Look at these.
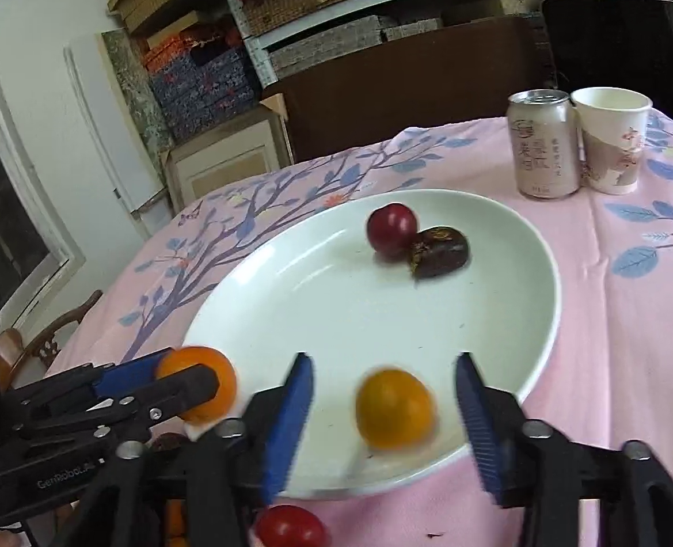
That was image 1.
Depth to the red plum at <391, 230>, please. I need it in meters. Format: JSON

{"result_m": 0.260}

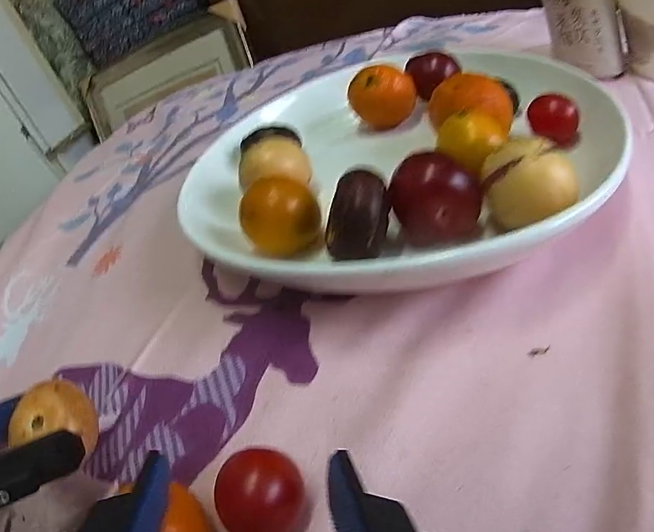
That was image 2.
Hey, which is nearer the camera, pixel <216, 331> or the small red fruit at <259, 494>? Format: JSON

{"result": "small red fruit at <259, 494>"}

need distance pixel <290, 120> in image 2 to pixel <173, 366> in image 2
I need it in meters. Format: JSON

{"result_m": 0.208}

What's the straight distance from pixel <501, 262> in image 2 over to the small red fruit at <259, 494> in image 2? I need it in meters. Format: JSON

{"result_m": 0.108}

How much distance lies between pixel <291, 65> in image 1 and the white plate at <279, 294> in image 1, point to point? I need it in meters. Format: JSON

{"result_m": 1.079}

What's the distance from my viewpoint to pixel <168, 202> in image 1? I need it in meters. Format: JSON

{"result_m": 1.491}

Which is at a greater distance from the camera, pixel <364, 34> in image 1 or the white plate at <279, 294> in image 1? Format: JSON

{"result": "pixel <364, 34> in image 1"}

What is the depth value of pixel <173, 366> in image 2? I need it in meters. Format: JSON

{"result_m": 0.195}

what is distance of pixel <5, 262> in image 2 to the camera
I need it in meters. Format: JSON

{"result_m": 0.380}

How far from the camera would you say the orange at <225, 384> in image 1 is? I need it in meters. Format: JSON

{"result_m": 0.182}

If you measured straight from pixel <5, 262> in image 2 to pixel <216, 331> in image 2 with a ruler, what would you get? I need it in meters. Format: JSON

{"result_m": 0.335}

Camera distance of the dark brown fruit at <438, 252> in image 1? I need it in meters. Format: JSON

{"result_m": 0.232}

